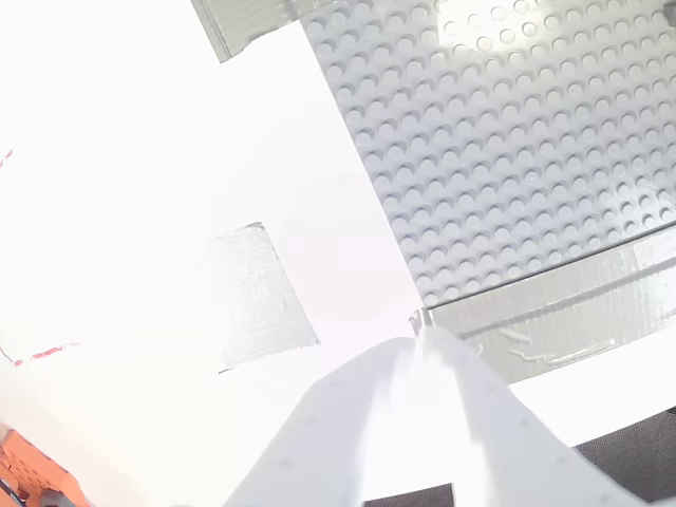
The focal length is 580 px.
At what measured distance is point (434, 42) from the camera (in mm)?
175

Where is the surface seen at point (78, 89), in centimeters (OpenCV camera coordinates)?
(-11.3, -5.5, 18.9)

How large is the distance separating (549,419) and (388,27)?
0.181 meters

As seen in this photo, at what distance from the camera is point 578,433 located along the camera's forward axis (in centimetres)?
24.4

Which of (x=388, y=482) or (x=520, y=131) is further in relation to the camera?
(x=388, y=482)

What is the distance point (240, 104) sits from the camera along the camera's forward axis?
0.621 ft

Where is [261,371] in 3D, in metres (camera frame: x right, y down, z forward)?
(-0.046, 0.059, 0.237)

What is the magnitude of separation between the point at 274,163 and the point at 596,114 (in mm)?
113

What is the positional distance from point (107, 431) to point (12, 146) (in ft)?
0.535

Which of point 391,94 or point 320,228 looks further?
point 320,228

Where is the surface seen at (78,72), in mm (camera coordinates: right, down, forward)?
(-112, -61, 186)

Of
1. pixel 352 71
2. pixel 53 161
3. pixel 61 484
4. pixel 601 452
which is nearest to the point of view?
pixel 352 71

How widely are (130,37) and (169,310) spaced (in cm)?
11.3

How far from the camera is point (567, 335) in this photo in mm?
219

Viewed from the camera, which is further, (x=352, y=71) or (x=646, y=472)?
(x=646, y=472)

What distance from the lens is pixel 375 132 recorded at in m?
0.190

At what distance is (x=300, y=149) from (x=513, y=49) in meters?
0.079

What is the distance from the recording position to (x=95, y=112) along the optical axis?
7.59 inches

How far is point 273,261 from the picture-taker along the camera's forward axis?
0.702 ft

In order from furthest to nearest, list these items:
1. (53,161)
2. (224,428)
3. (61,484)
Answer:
(61,484) > (224,428) > (53,161)

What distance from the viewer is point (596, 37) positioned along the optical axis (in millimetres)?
168

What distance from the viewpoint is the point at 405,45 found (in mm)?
175
